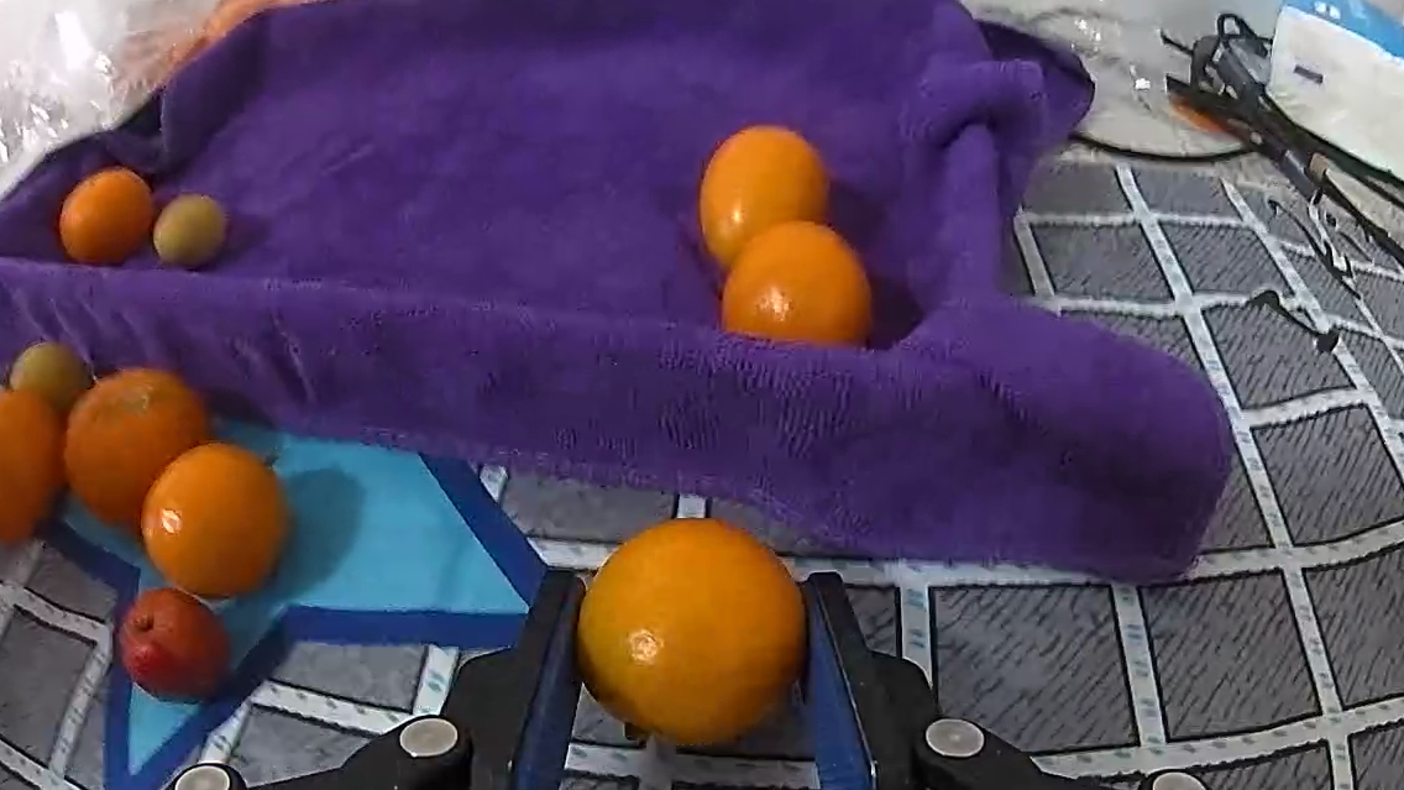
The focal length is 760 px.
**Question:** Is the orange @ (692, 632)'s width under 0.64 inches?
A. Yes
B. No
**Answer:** B

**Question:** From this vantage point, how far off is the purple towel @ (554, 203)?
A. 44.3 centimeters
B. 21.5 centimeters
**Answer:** B

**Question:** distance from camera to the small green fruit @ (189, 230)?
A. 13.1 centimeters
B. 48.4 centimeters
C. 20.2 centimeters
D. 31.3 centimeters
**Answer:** C

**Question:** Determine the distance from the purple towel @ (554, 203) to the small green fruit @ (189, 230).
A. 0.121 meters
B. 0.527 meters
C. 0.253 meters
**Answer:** A

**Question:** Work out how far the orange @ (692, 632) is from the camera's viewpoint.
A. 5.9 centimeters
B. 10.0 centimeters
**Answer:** B

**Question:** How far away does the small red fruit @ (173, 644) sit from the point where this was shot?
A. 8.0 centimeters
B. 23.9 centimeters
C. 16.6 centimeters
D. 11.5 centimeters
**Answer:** D

